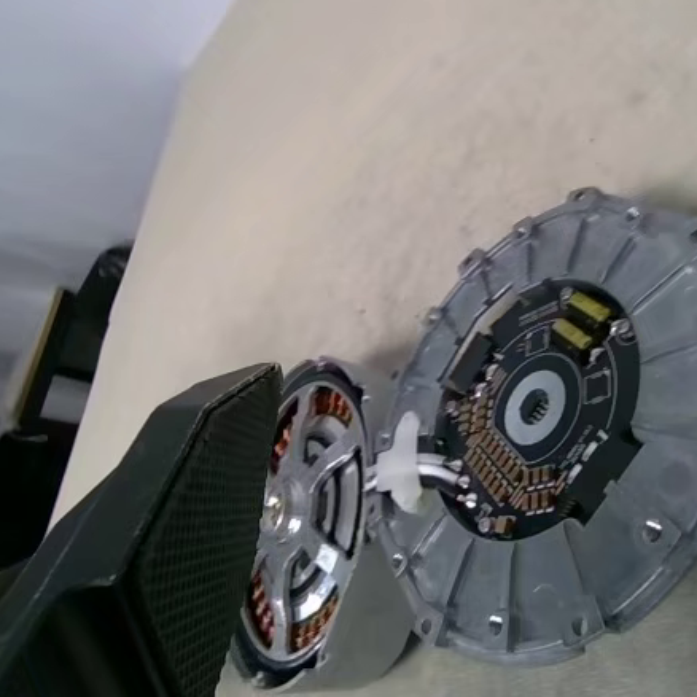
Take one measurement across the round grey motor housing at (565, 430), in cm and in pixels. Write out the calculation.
Actual size ≈ 8.4 cm
Opposite edges: (497, 661), (634, 202)
Apparent size = √((634 − 497)² + (661 − 202)²) = 479 px
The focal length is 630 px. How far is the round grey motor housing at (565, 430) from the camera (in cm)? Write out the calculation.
Distance from the camera = focal length × actual size ÷ apparent size = 630 × 8.4 ÷ 479 = 11.0 cm
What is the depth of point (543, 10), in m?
0.205
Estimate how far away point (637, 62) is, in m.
0.164
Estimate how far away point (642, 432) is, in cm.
10.1
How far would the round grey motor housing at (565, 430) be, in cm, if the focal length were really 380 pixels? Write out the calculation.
Distance from the camera = focal length × actual size ÷ apparent size = 380 × 8.4 ÷ 479 = 6.7 cm
